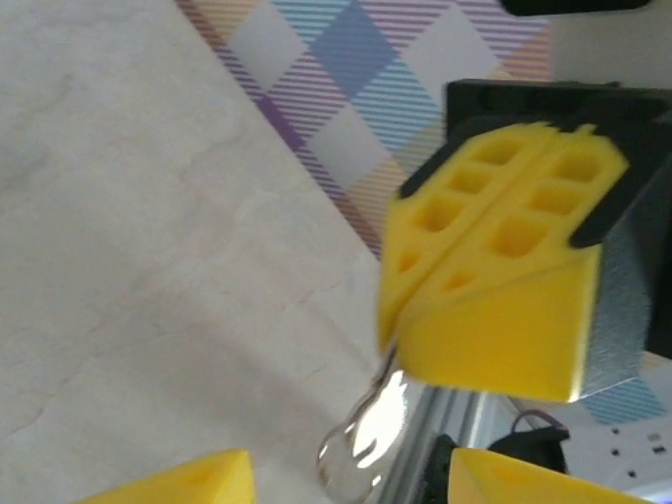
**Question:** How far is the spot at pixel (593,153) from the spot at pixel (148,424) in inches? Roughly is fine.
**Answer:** About 13 in.

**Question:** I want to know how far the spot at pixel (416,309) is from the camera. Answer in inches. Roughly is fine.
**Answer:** The camera is 4 in from the spot at pixel (416,309).

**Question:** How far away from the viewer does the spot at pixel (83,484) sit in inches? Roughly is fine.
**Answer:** That's 12 in.

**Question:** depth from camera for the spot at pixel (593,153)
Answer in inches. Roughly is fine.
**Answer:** It's about 4 in away.

